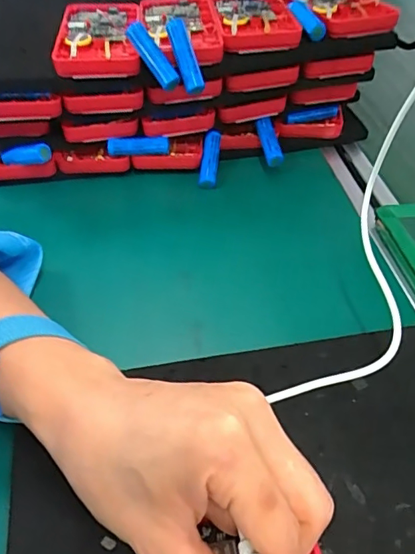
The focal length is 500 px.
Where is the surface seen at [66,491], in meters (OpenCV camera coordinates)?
(-0.068, 0.103, 0.238)

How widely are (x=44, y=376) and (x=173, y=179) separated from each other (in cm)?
26.9

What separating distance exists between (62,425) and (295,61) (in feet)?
1.095

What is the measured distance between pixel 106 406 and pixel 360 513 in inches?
5.19

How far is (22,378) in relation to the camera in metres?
0.208

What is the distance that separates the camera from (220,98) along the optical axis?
41.7 cm

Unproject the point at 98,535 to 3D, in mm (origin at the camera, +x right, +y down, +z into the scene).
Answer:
(-50, 117, 224)

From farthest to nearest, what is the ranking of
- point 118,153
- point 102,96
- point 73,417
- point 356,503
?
point 118,153 → point 102,96 → point 356,503 → point 73,417

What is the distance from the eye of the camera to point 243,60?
39.4cm

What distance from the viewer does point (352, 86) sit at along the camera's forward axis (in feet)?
1.449

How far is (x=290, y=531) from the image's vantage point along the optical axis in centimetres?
16.5

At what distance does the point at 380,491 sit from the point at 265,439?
10.0 cm

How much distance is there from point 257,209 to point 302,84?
11.0 cm

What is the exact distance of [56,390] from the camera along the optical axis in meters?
0.202

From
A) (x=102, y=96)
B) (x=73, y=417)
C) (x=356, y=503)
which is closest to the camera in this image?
(x=73, y=417)

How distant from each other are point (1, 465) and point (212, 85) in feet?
1.005

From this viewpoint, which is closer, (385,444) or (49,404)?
(49,404)

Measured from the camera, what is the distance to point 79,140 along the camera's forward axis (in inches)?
16.38

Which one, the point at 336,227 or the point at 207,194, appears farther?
the point at 207,194

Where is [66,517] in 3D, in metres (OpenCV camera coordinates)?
(-0.066, 0.112, 0.230)

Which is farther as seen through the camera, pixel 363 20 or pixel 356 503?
pixel 363 20

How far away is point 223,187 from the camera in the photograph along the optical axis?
438 millimetres

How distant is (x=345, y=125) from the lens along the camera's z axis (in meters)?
0.474
